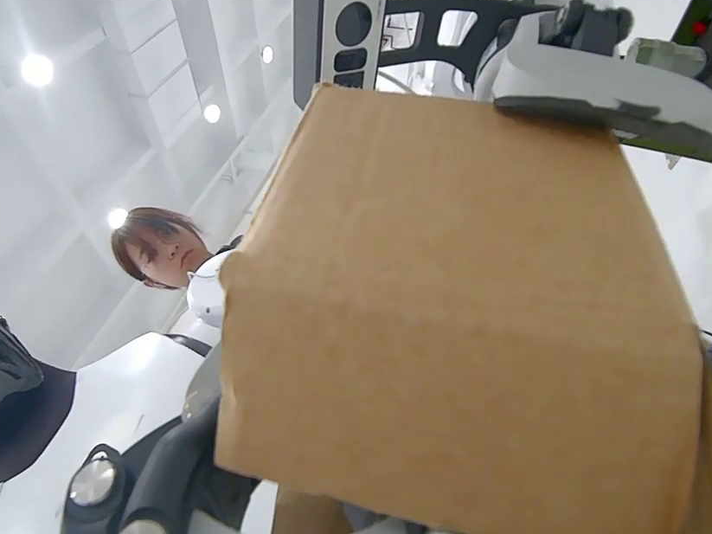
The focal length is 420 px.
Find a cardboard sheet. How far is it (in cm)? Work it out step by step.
Location: (460, 337)
Endpoints: (228, 260), (700, 372)
Span in the image = sqrt((700 - 228)^2 + (372 - 260)^2) = 485 px
True span ≈ 7.5 cm
Distance from the camera = focal length * true span / span in the image = 420 * 7.5 / 485 = 6.5 cm
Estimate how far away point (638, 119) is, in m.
0.092
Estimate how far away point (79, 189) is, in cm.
385.3
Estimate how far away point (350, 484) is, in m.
0.066
